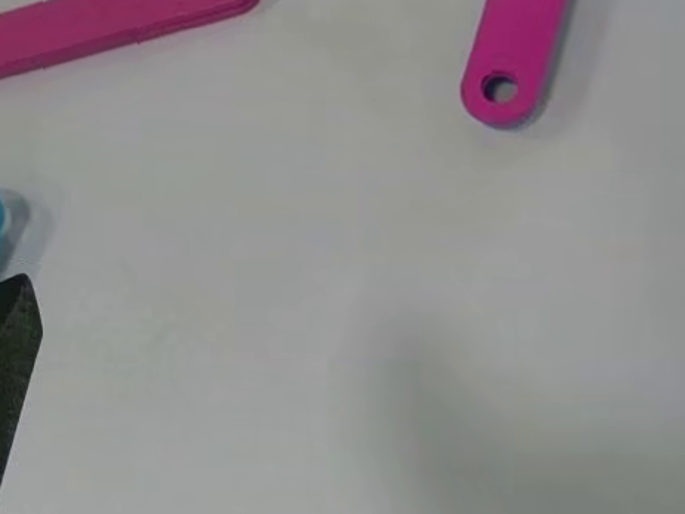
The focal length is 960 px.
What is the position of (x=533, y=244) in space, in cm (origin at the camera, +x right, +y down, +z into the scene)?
(4.8, -0.3, 24.6)

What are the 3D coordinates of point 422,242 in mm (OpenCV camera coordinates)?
(21, -3, 252)

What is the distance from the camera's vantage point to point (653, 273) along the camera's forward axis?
9.36 inches

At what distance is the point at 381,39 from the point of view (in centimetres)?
27.4

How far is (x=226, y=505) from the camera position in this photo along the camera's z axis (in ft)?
0.785

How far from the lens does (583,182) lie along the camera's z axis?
0.817 ft

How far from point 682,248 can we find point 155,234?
13.9cm

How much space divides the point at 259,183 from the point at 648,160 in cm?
10.3

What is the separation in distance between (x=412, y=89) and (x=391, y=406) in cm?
8.8

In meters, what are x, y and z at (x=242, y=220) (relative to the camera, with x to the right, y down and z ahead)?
(-0.027, -0.009, 0.265)

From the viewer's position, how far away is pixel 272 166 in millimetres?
268

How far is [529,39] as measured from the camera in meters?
0.252

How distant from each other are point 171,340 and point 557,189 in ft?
0.357

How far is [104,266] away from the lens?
0.269 metres

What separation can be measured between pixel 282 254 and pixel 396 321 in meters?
0.036

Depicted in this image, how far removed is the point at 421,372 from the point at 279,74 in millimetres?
96

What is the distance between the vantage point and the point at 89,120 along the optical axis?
286 millimetres

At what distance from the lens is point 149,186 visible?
27.4 cm
